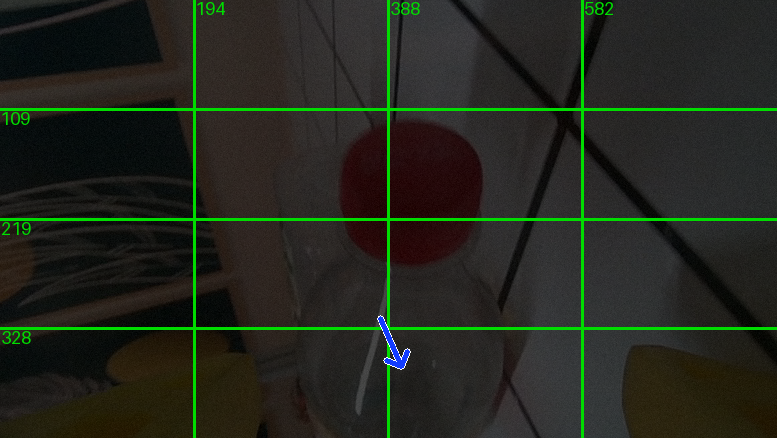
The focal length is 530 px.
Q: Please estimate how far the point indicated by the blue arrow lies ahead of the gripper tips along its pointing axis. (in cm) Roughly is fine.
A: 3 centimetres
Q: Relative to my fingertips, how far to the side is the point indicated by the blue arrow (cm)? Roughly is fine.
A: left: 1 centimetre
